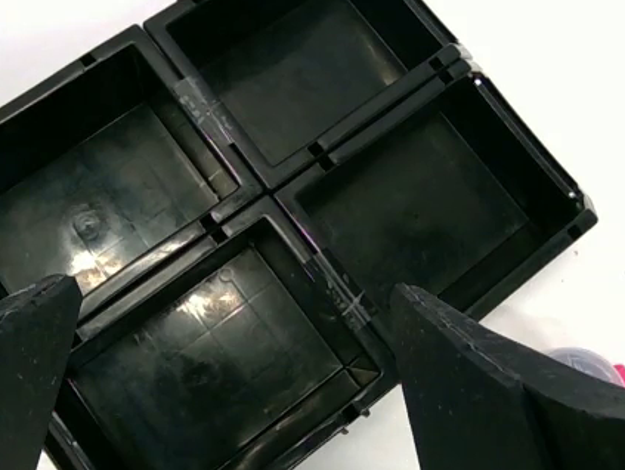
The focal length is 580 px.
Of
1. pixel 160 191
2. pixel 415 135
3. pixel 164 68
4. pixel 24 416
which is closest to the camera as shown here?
pixel 24 416

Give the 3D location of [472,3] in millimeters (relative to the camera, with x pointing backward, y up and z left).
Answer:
(-442, 172, -118)

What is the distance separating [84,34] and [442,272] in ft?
0.961

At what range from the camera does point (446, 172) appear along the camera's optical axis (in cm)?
41.1

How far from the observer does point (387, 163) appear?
0.404 metres

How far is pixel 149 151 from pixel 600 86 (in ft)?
1.086

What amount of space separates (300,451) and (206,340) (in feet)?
0.343

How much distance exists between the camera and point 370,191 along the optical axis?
39.8cm

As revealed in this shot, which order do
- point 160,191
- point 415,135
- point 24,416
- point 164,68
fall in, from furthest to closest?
point 415,135, point 160,191, point 164,68, point 24,416

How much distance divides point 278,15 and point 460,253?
20.6 cm

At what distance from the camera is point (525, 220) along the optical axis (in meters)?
0.414

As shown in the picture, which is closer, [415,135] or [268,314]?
[268,314]

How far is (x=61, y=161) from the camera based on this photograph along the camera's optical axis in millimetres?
363

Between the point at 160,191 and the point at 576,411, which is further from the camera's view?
the point at 160,191

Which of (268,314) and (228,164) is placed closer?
(228,164)

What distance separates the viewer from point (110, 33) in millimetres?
388

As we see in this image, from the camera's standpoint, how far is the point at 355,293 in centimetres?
30.4

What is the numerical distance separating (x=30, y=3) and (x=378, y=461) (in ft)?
1.260

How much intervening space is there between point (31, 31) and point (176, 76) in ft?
0.486

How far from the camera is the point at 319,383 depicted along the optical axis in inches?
14.55

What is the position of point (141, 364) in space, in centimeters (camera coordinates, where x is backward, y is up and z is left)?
(-35.1, -8.0, 10.6)

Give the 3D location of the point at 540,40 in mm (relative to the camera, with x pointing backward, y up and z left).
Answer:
(-445, 144, -168)

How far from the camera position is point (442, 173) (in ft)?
1.344
